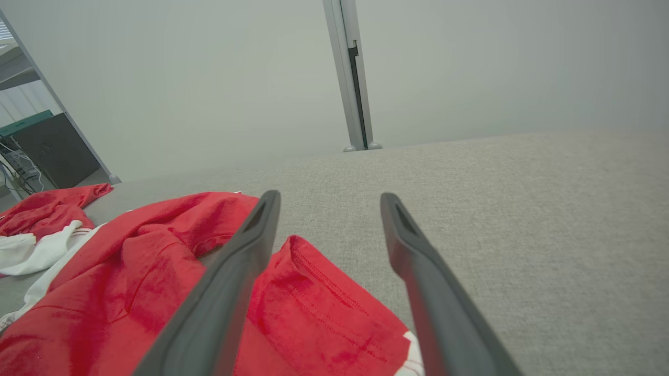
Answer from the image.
Q1. how far past the spot at (189, 230) is the spot at (151, 144), depth-wise
(in inches)
A1. About 24.3 inches.

Q2. need distance the spot at (615, 260) to the spot at (425, 49)
(in inches)
A2. Straight line: 20.2 inches.

Q3. Which is nearer to the camera, would you say: the spot at (425, 49) or the spot at (222, 78)?
A3. Pretty sure it's the spot at (425, 49).

Q4. What's the distance to the spot at (367, 122) from the camera position? (in inches)
A4. I'd estimate 26.1 inches.

Q5. What's the depth to the spot at (239, 31)? (in inches)
A5. It's roughly 23.3 inches from the lens.

Q6. Could you estimate how far the spot at (615, 260) is from the camera? (in inches)
A6. Approximately 6.5 inches.

